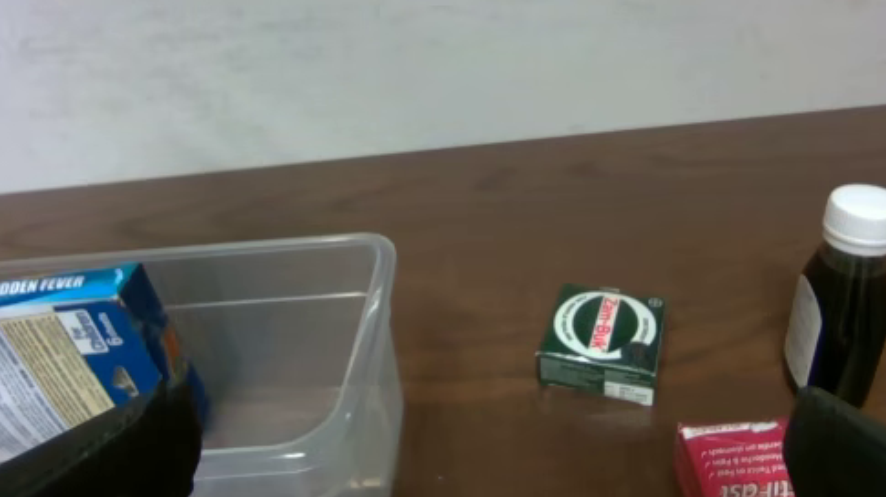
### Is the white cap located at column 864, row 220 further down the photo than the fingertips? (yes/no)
No.

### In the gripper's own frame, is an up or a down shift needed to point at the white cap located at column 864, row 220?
To aim directly at the white cap located at column 864, row 220, the end effector must shift, in its own frame, down.

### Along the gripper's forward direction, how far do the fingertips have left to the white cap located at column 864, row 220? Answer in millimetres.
The white cap located at column 864, row 220 is 154 millimetres ahead.

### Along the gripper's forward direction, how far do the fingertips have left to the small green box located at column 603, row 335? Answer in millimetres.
The small green box located at column 603, row 335 is 194 millimetres ahead.

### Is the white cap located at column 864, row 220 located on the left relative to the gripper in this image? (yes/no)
No.

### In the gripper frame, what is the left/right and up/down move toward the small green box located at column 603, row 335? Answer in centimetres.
The in-plane displacement from the gripper axis to the small green box located at column 603, row 335 amounts to 5.9 centimetres right and 12.1 centimetres down.

